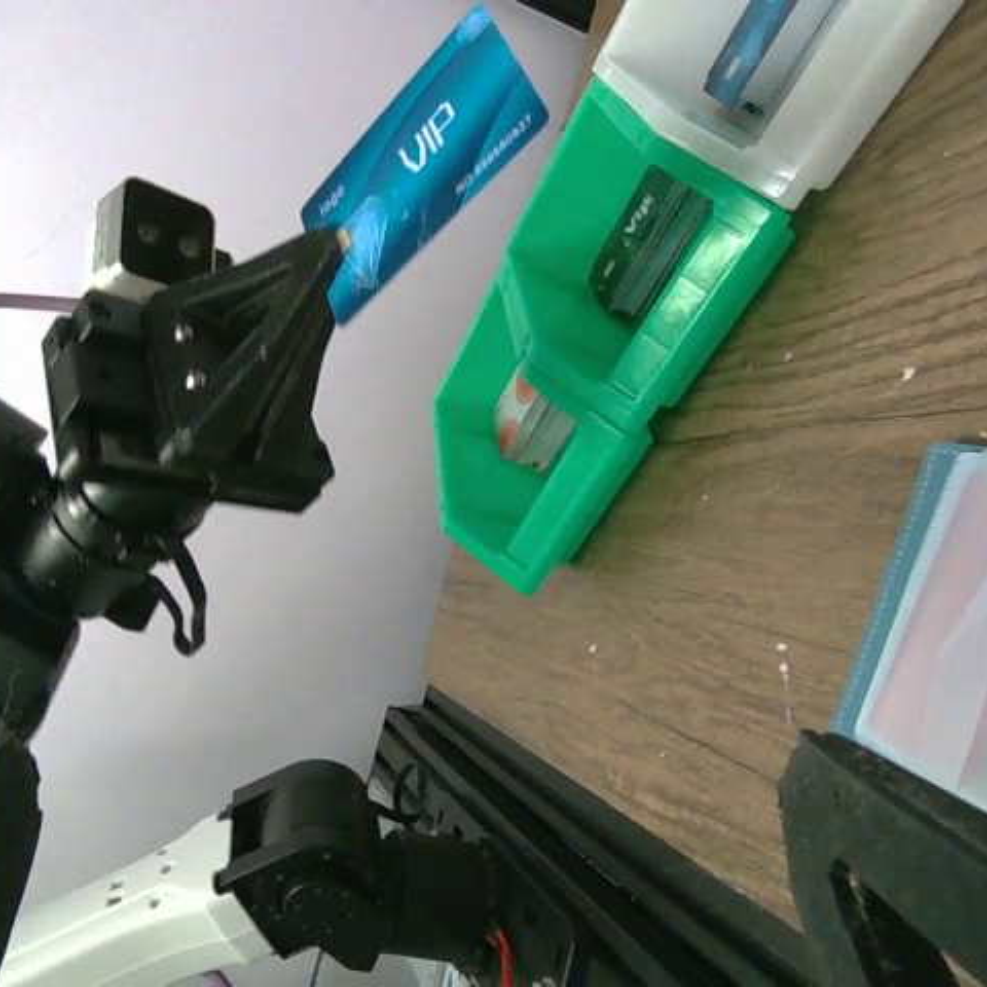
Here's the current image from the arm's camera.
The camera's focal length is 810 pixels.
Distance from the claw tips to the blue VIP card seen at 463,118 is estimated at 187 mm.
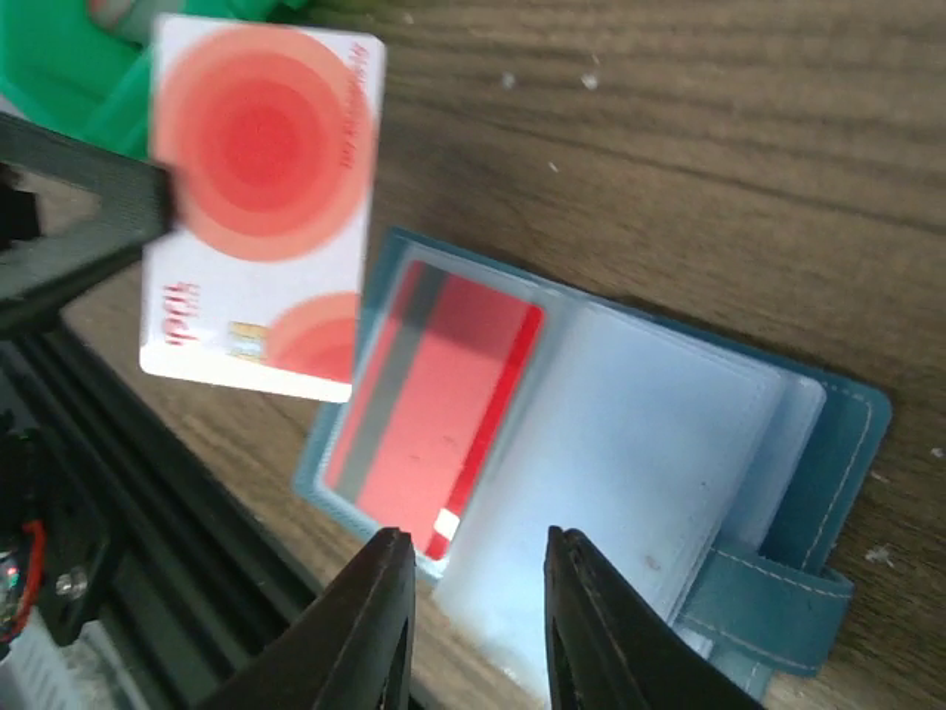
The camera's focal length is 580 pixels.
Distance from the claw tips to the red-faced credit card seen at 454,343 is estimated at 98 mm.
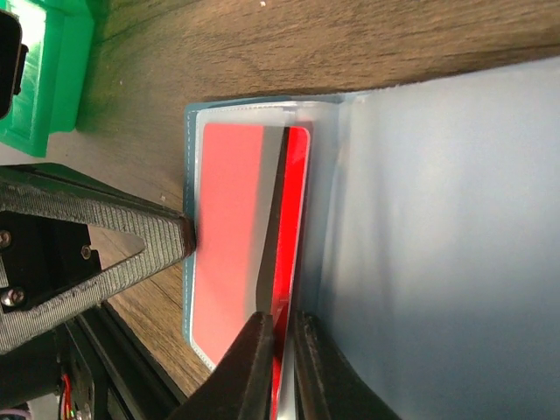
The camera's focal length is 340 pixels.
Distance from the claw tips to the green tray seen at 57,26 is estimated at 241 mm.
